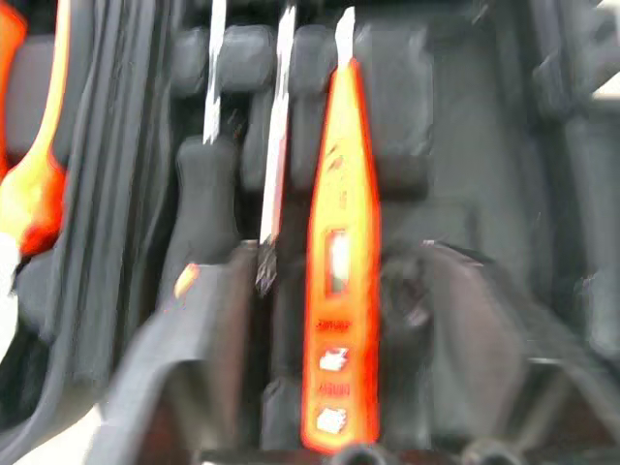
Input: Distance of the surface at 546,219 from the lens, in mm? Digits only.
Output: 112
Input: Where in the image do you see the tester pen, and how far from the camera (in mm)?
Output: 335,262, 97 mm
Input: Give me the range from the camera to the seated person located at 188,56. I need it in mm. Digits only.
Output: Not in frame
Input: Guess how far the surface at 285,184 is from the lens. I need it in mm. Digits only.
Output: 118
